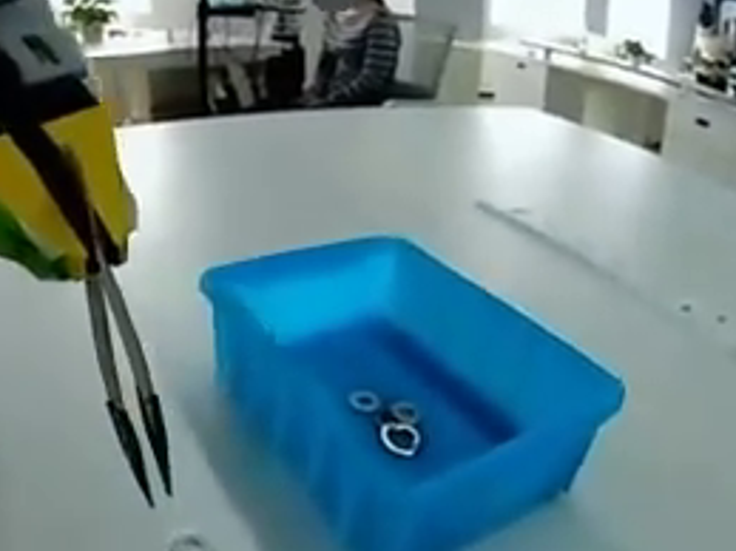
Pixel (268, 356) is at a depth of 0.236 meters.
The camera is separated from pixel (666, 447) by 0.279 meters.
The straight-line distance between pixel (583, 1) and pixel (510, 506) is 5.904 meters.
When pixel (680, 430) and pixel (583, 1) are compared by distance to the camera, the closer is pixel (680, 430).
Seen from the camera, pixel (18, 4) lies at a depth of 0.180 meters.
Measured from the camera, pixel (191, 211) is 0.501 meters away.
